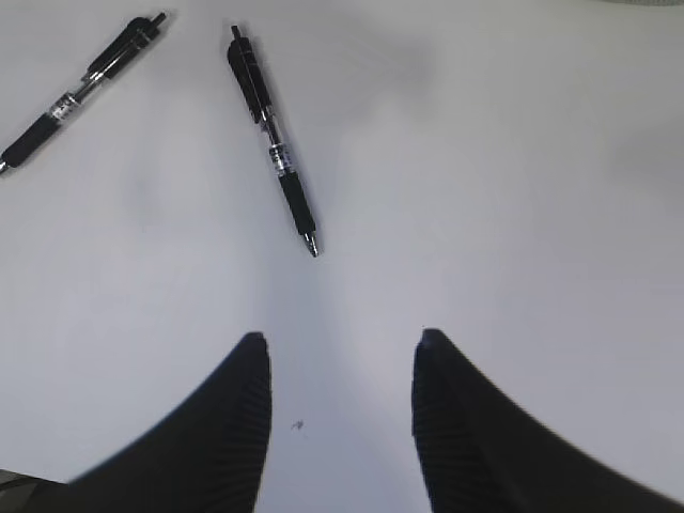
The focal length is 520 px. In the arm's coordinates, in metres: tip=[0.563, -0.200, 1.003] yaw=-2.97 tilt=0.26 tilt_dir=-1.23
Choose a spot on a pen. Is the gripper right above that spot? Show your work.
Pen: pixel (241, 53)
Spot straight below the gripper: (347, 219)
Error right in the image ~ -0.063 m
Error up in the image ~ 0.098 m
Image right, in the arm's axes = (cos(yaw), sin(yaw)) = (cos(-2.97), sin(-2.97)) = (-0.985, -0.171)
Image up, in the arm's axes = (-sin(yaw), cos(yaw)) = (0.171, -0.985)
Move = error right * image right + error up * image up = -0.063 * (-0.985, -0.171) + 0.098 * (0.171, -0.985) = (0.079, -0.086) m
New position = tip + move = (0.563, -0.200) + (0.079, -0.086) = (0.642, -0.286) m
Distance to move = sqrt(0.079**2 + (-0.086)**2) = 0.117 m
Lined up (within 0.02 m)? 0.117 >= 0.02, so no
